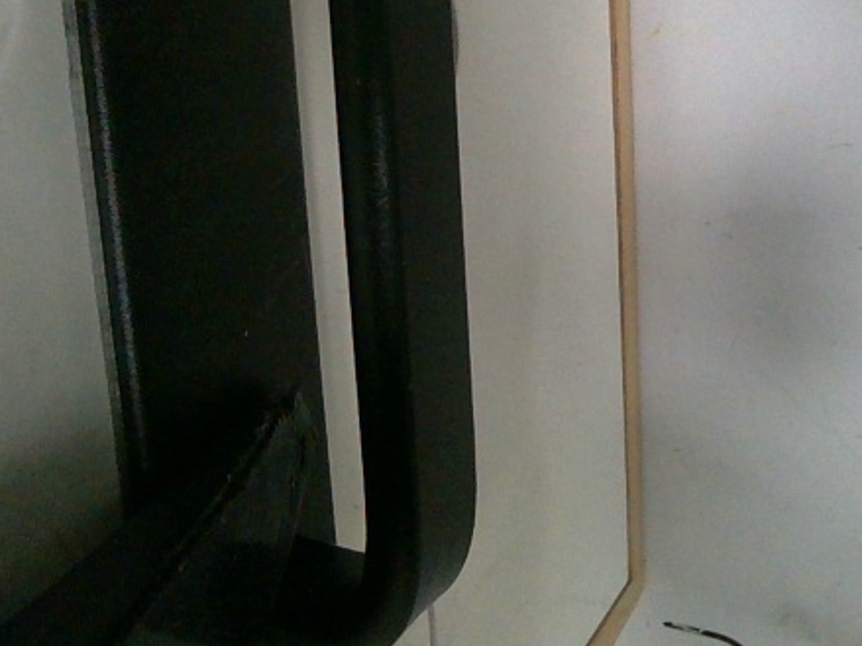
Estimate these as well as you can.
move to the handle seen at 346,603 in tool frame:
Left: 30 millimetres; down: 14 millimetres; back: 22 millimetres
